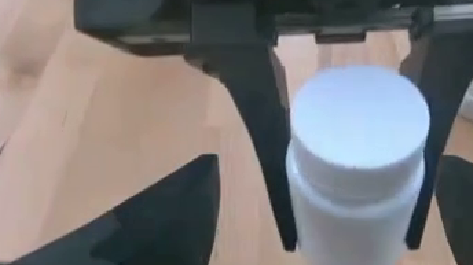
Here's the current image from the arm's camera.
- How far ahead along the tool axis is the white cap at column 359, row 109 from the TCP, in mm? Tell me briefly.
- About 16 millimetres, forward only.
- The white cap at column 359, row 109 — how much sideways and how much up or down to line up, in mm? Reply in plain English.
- Needs 9 millimetres right and 15 millimetres up to point at the white cap at column 359, row 109.
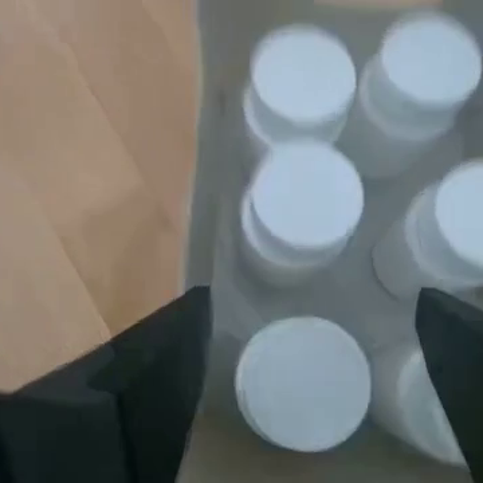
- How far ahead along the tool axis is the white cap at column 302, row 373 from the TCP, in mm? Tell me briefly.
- About 9 millimetres, forward only.
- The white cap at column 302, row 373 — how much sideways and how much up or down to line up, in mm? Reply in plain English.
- Needs 1 millimetre left and 24 millimetres down to point at the white cap at column 302, row 373.
